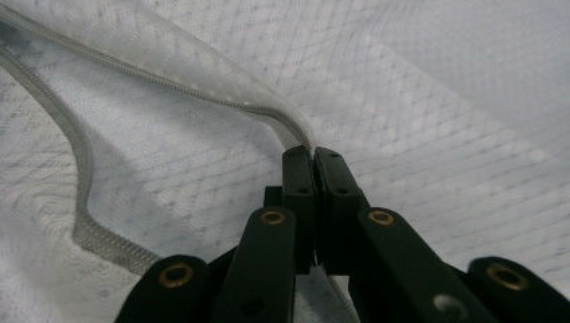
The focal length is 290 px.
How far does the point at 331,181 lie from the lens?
0.083m

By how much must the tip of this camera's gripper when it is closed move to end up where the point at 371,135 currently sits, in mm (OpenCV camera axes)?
(36, -20, 38)

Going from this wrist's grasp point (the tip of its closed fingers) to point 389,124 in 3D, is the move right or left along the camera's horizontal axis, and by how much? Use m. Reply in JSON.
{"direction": "right", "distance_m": 0.046}

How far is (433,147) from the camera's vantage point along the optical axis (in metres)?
0.151

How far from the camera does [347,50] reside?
0.520ft

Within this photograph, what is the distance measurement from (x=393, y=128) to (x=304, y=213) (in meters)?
0.097

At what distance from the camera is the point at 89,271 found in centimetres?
9.2

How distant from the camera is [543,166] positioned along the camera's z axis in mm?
154

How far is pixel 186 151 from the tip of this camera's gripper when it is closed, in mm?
48

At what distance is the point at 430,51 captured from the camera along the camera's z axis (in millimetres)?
165

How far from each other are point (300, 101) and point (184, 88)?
0.160ft

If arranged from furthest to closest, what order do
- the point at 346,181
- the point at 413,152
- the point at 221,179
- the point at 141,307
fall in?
the point at 413,152 → the point at 221,179 → the point at 346,181 → the point at 141,307

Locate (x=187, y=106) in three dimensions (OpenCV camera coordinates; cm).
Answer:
(-4.1, -2.3, 12.3)

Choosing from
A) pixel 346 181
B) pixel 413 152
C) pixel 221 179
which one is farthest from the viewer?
pixel 413 152

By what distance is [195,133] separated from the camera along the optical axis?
0.119 metres

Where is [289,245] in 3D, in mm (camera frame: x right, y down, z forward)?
(1, 18, 62)

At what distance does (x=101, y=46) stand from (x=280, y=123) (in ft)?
0.258

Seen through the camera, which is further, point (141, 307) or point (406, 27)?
point (406, 27)

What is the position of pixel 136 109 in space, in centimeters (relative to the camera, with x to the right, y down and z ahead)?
(-6.0, -2.1, 11.9)

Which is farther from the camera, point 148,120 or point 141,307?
point 148,120

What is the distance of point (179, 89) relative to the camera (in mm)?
118

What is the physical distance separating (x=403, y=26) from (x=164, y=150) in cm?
14.6

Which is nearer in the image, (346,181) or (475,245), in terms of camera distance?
(346,181)

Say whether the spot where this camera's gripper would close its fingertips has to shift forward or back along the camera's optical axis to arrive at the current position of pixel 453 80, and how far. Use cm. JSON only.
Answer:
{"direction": "forward", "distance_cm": 4.9}

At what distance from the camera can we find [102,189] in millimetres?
104
